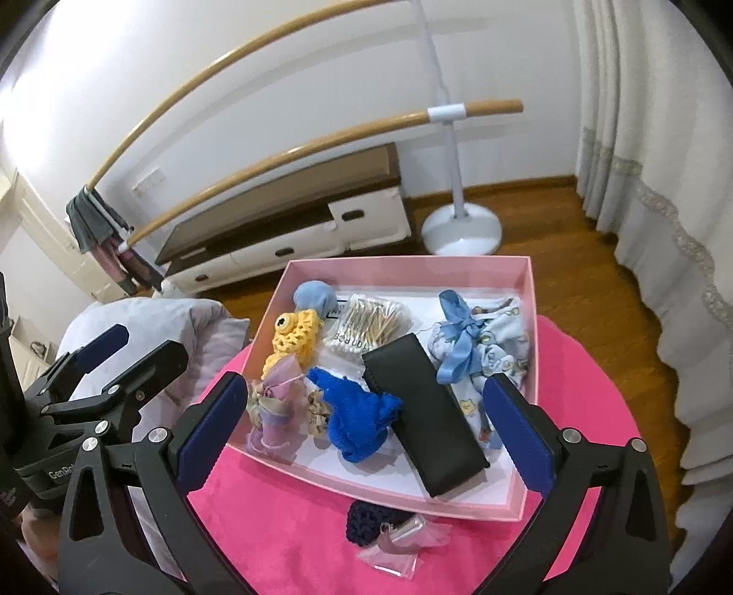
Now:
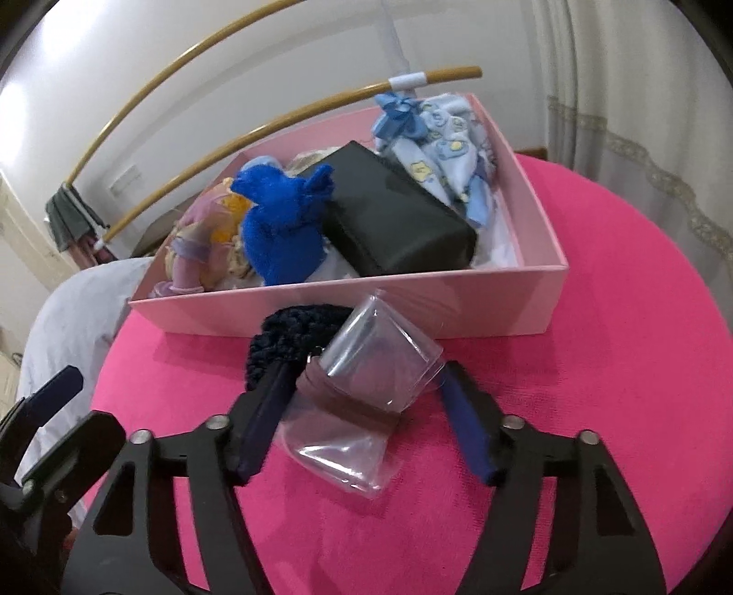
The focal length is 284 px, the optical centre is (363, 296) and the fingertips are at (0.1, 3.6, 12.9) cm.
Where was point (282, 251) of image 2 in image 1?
[361, 454]
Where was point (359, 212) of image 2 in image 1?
[416, 429]
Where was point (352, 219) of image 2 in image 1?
[410, 434]
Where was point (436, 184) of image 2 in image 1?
[475, 417]
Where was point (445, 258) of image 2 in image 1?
[468, 476]
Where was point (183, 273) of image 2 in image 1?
[271, 435]
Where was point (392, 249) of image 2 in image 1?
[434, 467]
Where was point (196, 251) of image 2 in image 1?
[281, 420]
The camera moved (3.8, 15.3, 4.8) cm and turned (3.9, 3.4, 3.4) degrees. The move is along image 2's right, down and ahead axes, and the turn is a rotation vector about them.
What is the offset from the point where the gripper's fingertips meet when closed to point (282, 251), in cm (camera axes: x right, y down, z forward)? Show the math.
In image 1: (361, 454)
Lens distortion: too large to triangulate
Depth by eye ≈ 14.0 cm
Right of the camera = (x - centre x) * depth / focal length = (282 - 363) * 14.0 / 284 = -4.0 cm
Down from the camera = (y - centre y) * depth / focal length = (251 - 296) * 14.0 / 284 = -2.2 cm
From the fingertips = (right, down, depth) - fingertips = (-4.0, -2.2, 14.0) - (0.1, 3.6, 12.9) = (-4.1, -5.8, 1.1) cm
Between the fingers? no
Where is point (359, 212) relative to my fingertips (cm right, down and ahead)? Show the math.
In image 1: (416, 429)
Lens distortion: too large to triangulate
Depth by eye ≈ 13.5 cm
Right of the camera ≈ -0.2 cm
Down from the camera ≈ -4.2 cm
From the fingertips = (right, down, depth) - fingertips = (-0.2, -4.2, 13.5) - (0.1, 3.6, 12.9) = (-0.3, -7.8, 0.6) cm
Between the fingers? no
